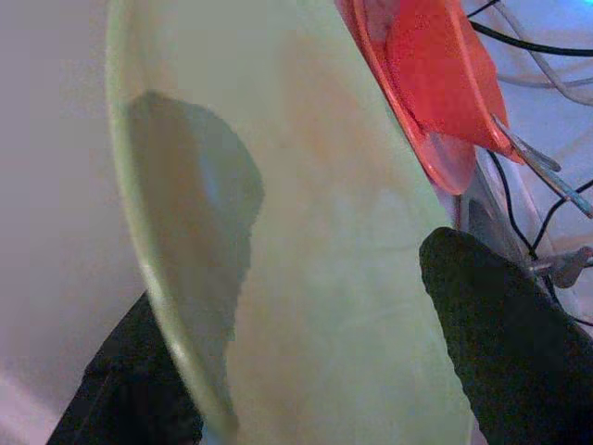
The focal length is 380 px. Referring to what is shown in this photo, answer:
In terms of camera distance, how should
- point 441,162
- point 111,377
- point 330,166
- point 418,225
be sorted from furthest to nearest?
1. point 441,162
2. point 418,225
3. point 330,166
4. point 111,377

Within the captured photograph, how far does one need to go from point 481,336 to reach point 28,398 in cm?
9.0

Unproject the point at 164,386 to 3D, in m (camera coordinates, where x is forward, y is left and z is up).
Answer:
(0.065, 0.023, -0.027)

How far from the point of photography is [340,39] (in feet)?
0.69

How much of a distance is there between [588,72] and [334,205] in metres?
0.45

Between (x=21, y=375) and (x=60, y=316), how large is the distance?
0.01m

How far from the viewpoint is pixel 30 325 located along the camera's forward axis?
0.08m

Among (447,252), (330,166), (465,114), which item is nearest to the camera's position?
(447,252)

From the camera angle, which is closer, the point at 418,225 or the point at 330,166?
the point at 330,166

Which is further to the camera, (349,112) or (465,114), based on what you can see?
(465,114)

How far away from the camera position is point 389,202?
0.20 meters

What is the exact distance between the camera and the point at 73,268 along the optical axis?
86 mm

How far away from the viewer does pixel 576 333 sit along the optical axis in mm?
62

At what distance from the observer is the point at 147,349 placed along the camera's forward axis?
0.07 metres

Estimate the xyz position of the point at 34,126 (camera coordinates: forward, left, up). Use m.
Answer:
(0.090, 0.063, 0.025)

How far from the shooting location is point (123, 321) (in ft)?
0.23

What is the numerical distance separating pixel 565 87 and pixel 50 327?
552 millimetres

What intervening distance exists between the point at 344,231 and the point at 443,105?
0.16 metres

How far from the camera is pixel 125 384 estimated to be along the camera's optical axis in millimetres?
61

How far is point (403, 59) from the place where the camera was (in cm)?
26.6

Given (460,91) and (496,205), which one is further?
(496,205)

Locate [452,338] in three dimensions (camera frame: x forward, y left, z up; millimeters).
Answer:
(81, -34, -24)

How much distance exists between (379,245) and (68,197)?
0.414 ft
